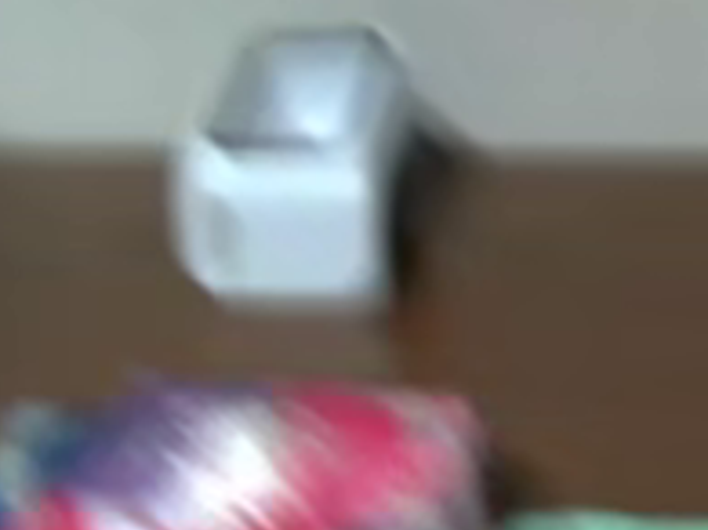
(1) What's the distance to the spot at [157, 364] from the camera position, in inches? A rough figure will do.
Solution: roughly 20 in
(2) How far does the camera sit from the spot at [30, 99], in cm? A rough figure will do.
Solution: roughly 72 cm
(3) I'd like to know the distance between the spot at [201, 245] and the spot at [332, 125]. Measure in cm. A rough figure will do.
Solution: roughly 8 cm
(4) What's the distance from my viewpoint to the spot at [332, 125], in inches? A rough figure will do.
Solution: roughly 20 in
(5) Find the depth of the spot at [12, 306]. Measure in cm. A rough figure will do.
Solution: roughly 56 cm
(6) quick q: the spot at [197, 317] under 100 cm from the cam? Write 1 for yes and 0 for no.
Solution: 1
